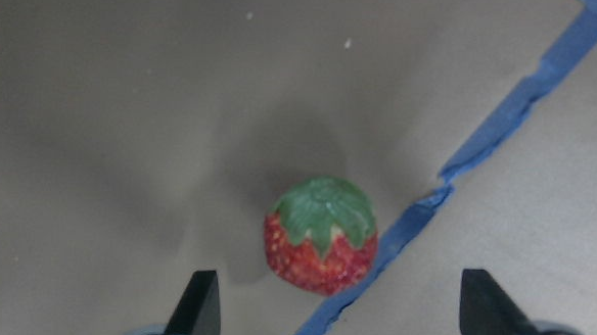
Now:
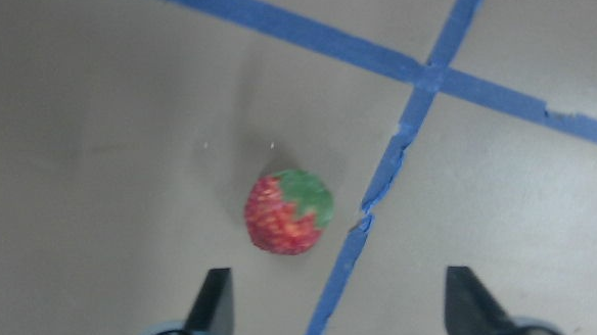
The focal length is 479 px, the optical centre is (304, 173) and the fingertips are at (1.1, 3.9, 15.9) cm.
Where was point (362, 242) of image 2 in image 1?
[424, 221]
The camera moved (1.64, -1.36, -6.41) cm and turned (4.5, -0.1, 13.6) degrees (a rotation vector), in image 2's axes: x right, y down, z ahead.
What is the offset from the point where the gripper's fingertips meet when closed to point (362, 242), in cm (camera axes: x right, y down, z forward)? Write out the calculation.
Same point in image 1: (424, 221)
Lens distortion: small
Without the rotation = (424, 221) rotated by (-4.5, 0.1, -13.6) degrees = (438, 229)
Parallax in x = 438 − 362 = 76 px
Pixels from centre = 438 − 304 = 134 px
Depth = (focal length × move right − pixels from centre × move ahead) ÷ parallax = (479 × 1.64 − 134 × (-6.41)) ÷ 76 = (785.56 − (-858.94)) ÷ 76 = 1644.5 ÷ 76 = 21.6 cm
Right of the camera = (x − centre x) × depth ÷ focal length = (362 − 304) × 21.6 ÷ 479 = 2.6 cm
Down from the camera = (y − centre y) × depth ÷ focal length = (242 − 173) × 21.6 ÷ 479 = 3.1 cm
Offset = (right, down, depth) − fingertips = (2.6, 3.1, 21.6) − (1.1, 3.9, 15.9) = (1.5, -0.8, 5.7) cm
Between the fingers? no
